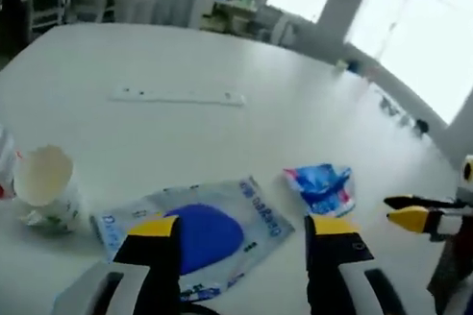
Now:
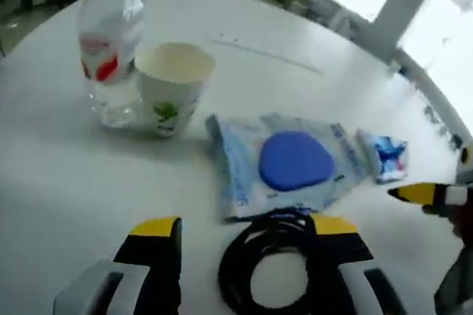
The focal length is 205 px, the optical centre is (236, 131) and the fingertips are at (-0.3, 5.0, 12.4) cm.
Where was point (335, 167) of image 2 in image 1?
[244, 235]
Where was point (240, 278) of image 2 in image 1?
out of view
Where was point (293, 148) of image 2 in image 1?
[187, 226]
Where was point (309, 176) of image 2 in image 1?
[210, 253]
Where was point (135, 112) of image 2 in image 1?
[39, 214]
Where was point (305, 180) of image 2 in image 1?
[205, 258]
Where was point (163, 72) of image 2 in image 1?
[32, 196]
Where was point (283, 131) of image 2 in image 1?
[175, 208]
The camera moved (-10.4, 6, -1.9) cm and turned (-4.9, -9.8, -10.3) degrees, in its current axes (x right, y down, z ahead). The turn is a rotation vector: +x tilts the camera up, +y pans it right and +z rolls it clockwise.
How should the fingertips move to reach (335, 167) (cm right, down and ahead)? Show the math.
Match in image 1: (244, 235)
Lens distortion: too large to triangulate
Depth ≈ 25.0 cm
Right of the camera ≈ 13.3 cm
Down from the camera ≈ 4.8 cm
Offset = (right, down, depth) - fingertips = (13.3, 4.8, 25.0) - (-0.3, 5.0, 12.4) = (13.6, -0.2, 12.6) cm
Would closing now pinch that exact spot? no
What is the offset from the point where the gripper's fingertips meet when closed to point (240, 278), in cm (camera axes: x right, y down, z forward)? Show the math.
Match in image 1: out of view, so can't triangulate
Depth ≈ 13.2 cm
Right of the camera ≈ 0.4 cm
Down from the camera ≈ 11.7 cm
Offset = (right, down, depth) - fingertips = (0.4, 11.7, 13.2) - (-0.3, 5.0, 12.4) = (0.7, 6.7, 0.8) cm
Would closing now pinch that exact spot? no
